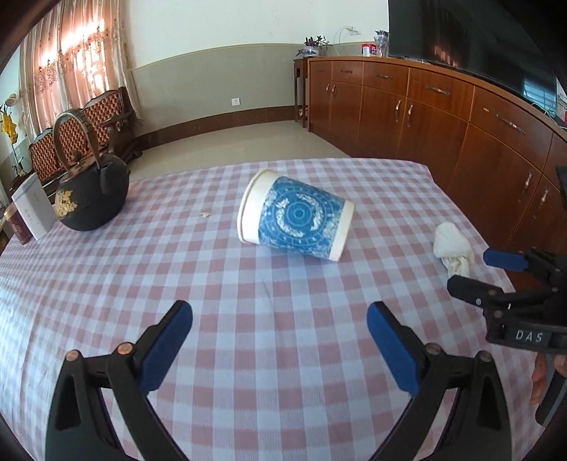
The camera depth at the surface at <413, 338> is 7 cm.
The camera is separated from the surface at <310, 74> by 149 cm.
Out of the surface at <297, 352> and the surface at <164, 173>, the one further from the camera is the surface at <164, 173>.
The surface at <318, 340> lies at roughly 14 cm from the camera.
The camera sees the surface at <367, 144> at a depth of 122 cm.
